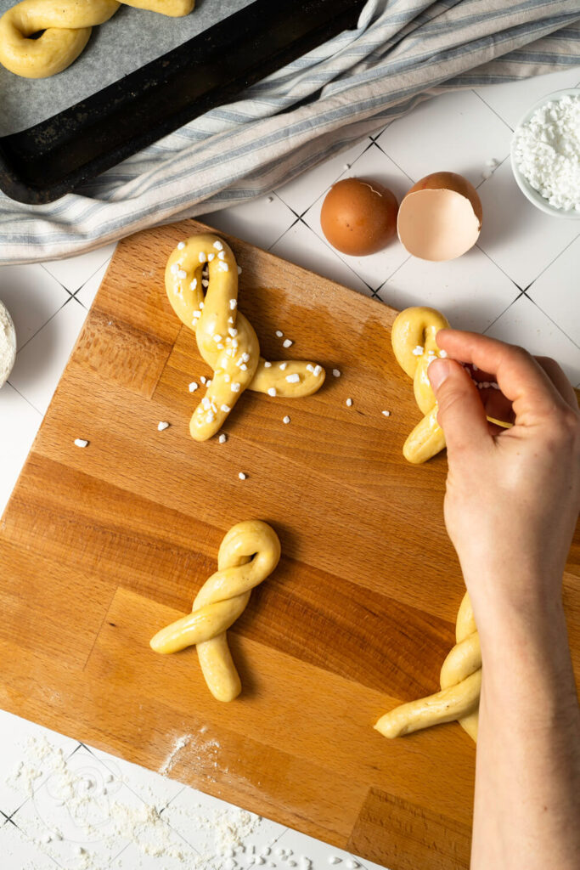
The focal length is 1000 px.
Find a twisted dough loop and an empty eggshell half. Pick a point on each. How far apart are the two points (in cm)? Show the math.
Twisted dough loop: pixel (226, 334), depth ≈ 54.2 cm
Empty eggshell half: pixel (440, 217), depth ≈ 55.4 cm
Offset across the image ≈ 13.5 cm
Depth offset = 55.4 − 54.2 = 1.2 cm
Distance = √(offset across the image² + depth offset²) = √(13.5² + 1.2²) = 13.6 cm
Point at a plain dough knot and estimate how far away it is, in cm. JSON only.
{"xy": [223, 605], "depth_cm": 54.7}
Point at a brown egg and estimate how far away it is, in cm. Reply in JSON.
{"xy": [358, 217], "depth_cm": 54.5}
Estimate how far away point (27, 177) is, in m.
0.555
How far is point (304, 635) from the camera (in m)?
0.569
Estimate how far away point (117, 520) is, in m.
0.563
